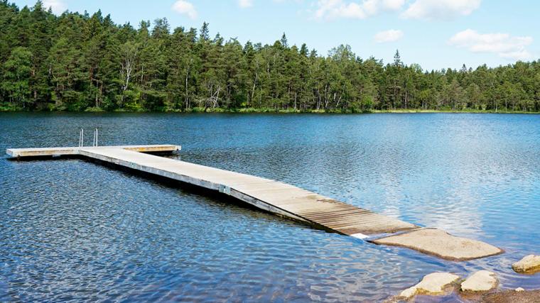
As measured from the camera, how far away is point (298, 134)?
56156 millimetres

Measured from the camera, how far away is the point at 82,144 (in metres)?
37.6

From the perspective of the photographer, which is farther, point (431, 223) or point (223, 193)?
point (223, 193)

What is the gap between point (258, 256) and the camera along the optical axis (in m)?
12.0

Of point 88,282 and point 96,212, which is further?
point 96,212

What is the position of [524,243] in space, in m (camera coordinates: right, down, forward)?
(7.61, 2.75, 13.71)

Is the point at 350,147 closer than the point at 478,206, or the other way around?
the point at 478,206

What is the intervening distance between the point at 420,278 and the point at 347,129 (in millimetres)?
57474

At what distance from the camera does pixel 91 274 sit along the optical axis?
10469 mm

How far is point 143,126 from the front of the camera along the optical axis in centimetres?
6203

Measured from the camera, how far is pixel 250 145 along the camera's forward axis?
41.1 metres

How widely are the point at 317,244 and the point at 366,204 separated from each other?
20.5 feet

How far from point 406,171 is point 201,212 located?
607 inches

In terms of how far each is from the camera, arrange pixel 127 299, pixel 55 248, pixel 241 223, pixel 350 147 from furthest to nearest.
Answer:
1. pixel 350 147
2. pixel 241 223
3. pixel 55 248
4. pixel 127 299

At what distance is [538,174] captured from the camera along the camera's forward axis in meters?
27.0

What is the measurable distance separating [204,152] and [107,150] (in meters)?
7.25

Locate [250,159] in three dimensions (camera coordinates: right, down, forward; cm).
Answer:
(-136, 54, 3184)

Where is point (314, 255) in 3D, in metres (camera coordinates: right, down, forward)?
(1.18, 2.76, 12.18)

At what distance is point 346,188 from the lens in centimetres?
2198

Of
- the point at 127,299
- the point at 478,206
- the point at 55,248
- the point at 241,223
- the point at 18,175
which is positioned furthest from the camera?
the point at 18,175

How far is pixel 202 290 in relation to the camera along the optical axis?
9.71 m

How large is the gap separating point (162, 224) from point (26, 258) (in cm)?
443

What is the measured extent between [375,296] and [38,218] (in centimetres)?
1138
